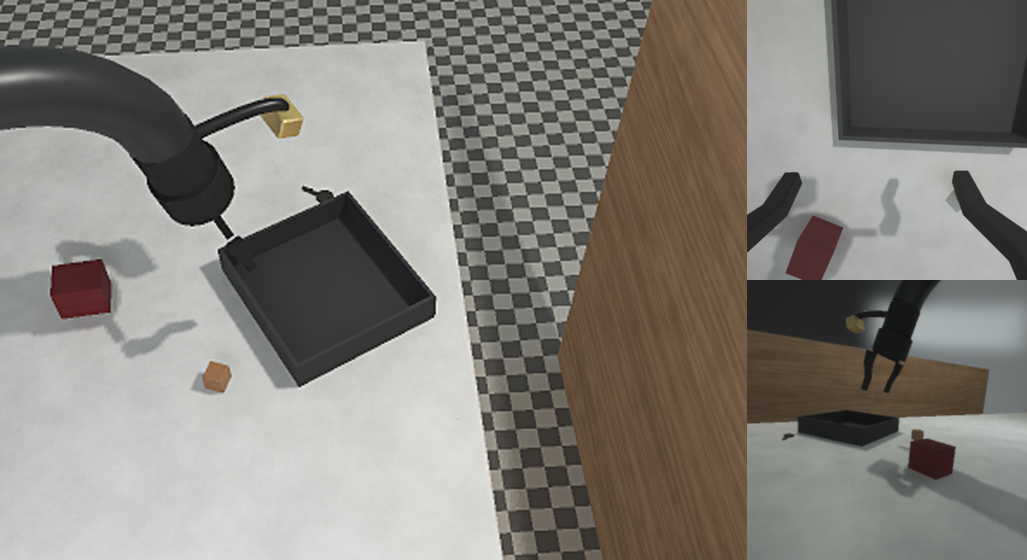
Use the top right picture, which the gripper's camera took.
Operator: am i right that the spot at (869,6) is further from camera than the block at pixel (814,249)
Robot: no
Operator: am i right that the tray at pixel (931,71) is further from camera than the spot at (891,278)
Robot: no
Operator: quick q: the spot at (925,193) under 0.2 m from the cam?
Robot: no
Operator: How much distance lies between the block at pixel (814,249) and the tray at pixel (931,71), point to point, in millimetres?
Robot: 242 mm
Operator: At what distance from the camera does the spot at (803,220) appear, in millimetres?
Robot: 307 mm
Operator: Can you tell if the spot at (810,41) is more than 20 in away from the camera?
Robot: no
